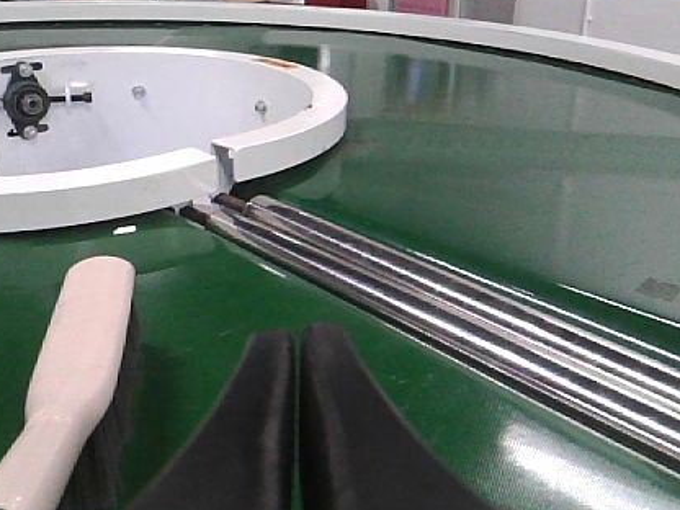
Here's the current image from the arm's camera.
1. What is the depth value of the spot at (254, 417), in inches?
3.8 inches
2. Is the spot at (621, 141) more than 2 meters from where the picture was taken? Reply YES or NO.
NO
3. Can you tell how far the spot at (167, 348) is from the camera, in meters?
0.477 meters
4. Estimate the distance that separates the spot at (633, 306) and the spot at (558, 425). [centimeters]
15.6 centimeters
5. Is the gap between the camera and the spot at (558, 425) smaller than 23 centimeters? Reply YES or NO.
NO
